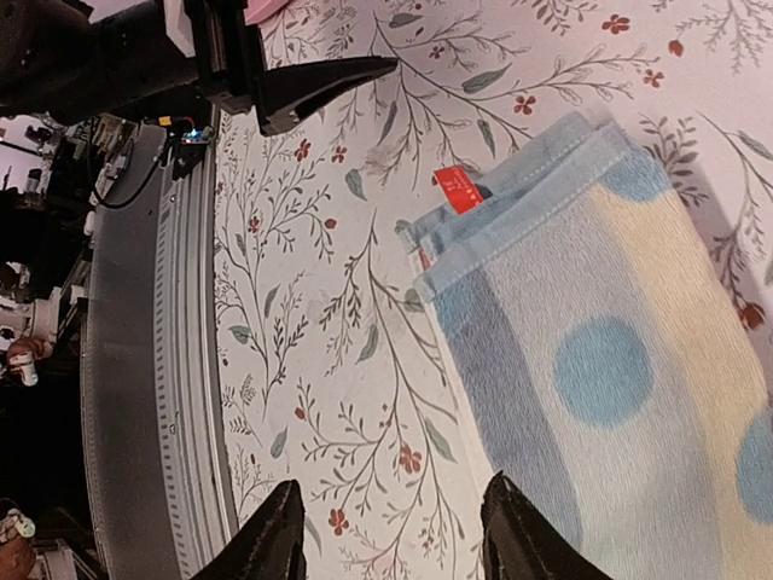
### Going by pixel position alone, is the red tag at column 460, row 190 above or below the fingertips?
above

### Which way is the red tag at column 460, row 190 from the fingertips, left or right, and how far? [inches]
right 1.4 in

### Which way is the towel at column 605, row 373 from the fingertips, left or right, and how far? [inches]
right 3.4 in

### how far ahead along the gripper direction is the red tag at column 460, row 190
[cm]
14.1 cm

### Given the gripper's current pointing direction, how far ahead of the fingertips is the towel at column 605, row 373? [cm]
5.5 cm

